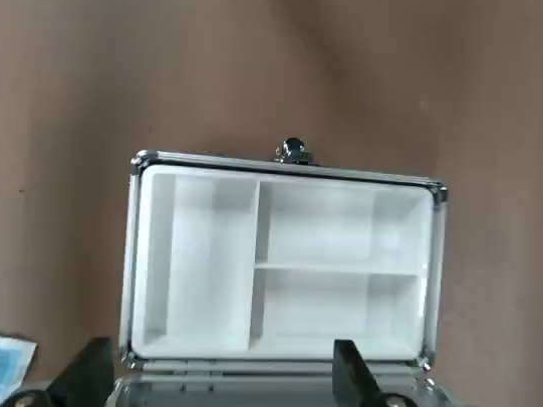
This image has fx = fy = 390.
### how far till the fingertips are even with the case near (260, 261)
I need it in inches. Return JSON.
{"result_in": 6.8}

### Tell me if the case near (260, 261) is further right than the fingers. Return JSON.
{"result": true}

